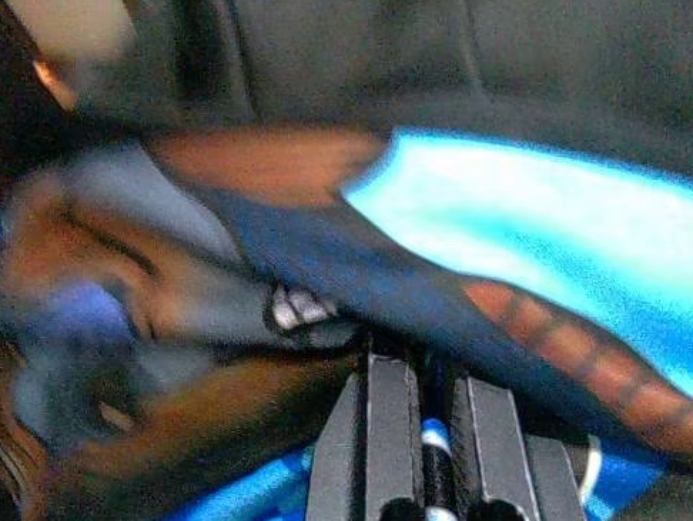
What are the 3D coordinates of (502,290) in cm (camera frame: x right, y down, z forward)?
(2.3, 0.4, 8.6)

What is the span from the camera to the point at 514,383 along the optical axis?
8.4cm

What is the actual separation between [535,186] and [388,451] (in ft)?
0.16

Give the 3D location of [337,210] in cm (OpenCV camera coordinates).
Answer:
(-0.2, -0.8, 9.7)

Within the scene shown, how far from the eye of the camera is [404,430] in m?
0.08

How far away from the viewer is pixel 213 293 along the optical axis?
10.1 centimetres

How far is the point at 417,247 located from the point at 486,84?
0.112 ft

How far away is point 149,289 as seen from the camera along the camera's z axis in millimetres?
103

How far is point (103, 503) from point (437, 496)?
0.06m

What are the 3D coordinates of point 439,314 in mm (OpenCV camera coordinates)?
(13, 8, 84)

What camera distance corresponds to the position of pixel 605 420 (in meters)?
0.09

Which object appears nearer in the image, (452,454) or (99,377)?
(452,454)

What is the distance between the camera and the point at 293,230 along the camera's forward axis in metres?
0.10

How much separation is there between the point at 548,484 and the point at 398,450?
0.78 inches

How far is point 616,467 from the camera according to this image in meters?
0.09

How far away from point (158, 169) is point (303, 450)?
2.17 inches

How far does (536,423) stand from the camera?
8.8 centimetres

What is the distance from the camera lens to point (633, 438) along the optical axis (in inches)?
3.30
